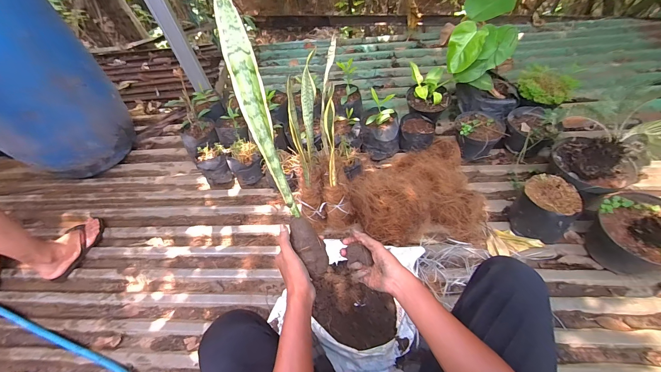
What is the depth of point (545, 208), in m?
0.840
